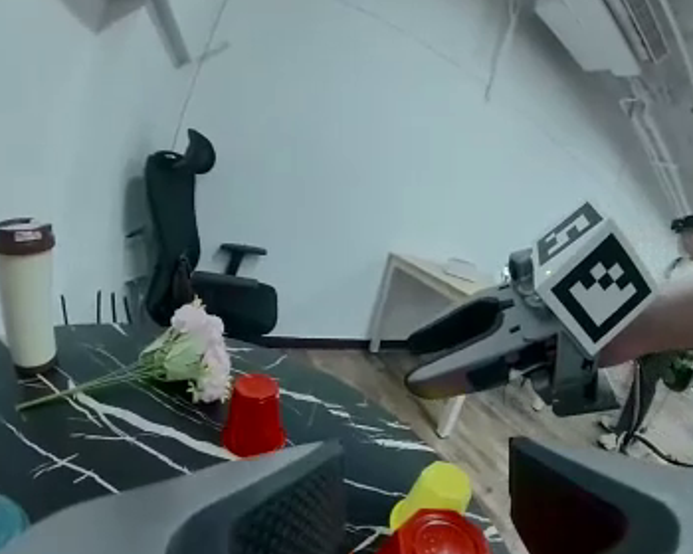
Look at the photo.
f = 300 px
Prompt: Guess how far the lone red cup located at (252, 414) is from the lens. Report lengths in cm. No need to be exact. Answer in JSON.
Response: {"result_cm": 30}

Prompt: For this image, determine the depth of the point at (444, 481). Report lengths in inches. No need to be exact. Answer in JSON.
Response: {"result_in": 9}

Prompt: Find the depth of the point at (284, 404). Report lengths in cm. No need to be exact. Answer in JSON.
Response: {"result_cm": 41}

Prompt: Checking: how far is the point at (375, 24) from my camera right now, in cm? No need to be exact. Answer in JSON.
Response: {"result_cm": 149}

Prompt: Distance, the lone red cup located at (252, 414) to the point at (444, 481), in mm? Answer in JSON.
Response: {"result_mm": 205}

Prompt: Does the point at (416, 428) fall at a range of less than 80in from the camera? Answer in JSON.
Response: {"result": true}

